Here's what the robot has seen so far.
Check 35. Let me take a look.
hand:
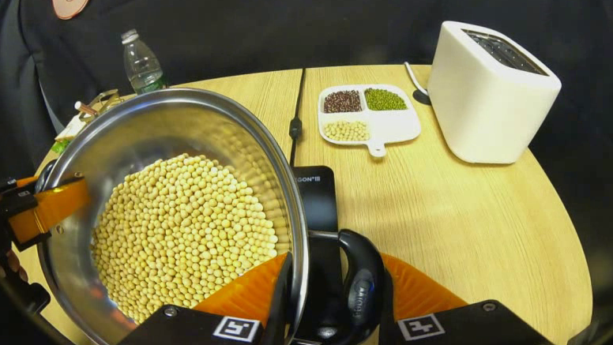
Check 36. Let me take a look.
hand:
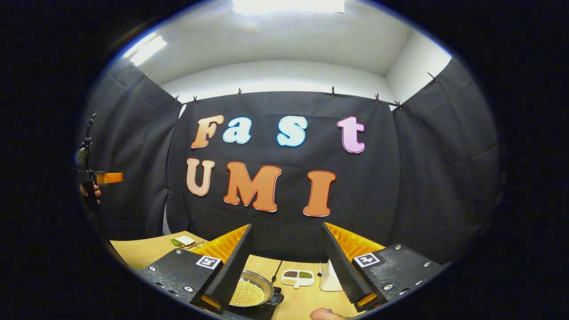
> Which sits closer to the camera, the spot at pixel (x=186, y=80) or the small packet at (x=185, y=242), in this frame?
In the depth comparison of the spot at pixel (x=186, y=80) and the small packet at (x=185, y=242), the closer one is the small packet at (x=185, y=242).
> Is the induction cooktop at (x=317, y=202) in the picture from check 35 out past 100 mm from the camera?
yes
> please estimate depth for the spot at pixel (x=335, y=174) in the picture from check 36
The spot at pixel (x=335, y=174) in the picture from check 36 appears at a camera distance of 826 mm.
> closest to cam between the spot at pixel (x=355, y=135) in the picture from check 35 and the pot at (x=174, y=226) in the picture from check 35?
Of the spot at pixel (x=355, y=135) in the picture from check 35 and the pot at (x=174, y=226) in the picture from check 35, the camera is closer to the pot at (x=174, y=226) in the picture from check 35.
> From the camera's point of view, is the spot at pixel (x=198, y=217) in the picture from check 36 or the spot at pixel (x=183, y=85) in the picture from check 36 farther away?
Of the spot at pixel (x=183, y=85) in the picture from check 36 and the spot at pixel (x=198, y=217) in the picture from check 36, the one farther from the camera is the spot at pixel (x=183, y=85) in the picture from check 36.
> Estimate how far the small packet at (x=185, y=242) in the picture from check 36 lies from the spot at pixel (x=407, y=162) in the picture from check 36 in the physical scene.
The Euclidean distance from the spot at pixel (x=407, y=162) in the picture from check 36 to the small packet at (x=185, y=242) in the picture from check 36 measures 1562 mm.
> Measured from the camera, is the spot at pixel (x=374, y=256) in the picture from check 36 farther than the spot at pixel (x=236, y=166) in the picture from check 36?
no
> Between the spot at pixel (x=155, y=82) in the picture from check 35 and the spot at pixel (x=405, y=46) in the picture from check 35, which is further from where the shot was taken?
Of the two, the spot at pixel (x=405, y=46) in the picture from check 35 and the spot at pixel (x=155, y=82) in the picture from check 35, the farther is the spot at pixel (x=405, y=46) in the picture from check 35.
